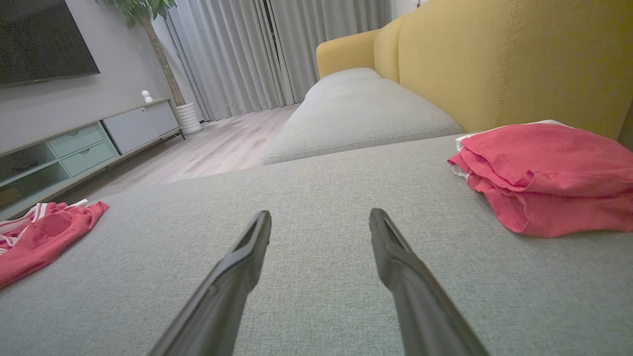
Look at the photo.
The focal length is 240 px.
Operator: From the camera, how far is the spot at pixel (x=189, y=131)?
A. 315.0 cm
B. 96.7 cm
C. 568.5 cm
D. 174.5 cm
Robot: A.
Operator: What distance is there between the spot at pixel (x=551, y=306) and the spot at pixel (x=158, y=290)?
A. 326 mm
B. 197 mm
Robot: A.
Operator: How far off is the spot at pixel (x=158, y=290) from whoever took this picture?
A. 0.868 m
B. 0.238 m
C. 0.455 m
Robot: B.
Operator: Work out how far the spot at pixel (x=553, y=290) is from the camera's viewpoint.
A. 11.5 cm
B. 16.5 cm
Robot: B.
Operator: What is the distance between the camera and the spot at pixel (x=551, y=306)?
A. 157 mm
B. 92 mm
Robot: A.
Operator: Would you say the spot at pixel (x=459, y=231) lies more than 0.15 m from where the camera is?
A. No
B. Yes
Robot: B.
